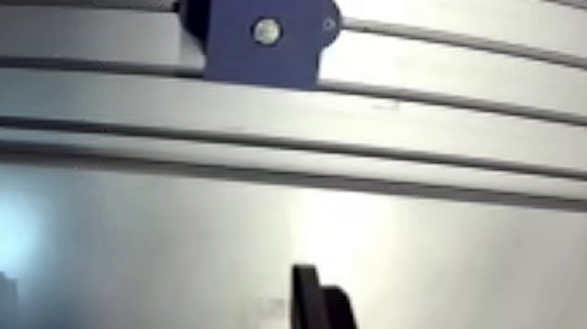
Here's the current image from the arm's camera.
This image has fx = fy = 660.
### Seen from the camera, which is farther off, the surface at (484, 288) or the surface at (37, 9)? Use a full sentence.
As for the surface at (484, 288) and the surface at (37, 9), the farther away is the surface at (484, 288).

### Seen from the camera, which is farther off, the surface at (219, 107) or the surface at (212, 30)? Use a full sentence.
As for the surface at (219, 107) and the surface at (212, 30), the farther away is the surface at (219, 107).

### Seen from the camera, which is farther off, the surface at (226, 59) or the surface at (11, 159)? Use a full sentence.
As for the surface at (226, 59) and the surface at (11, 159), the farther away is the surface at (11, 159).

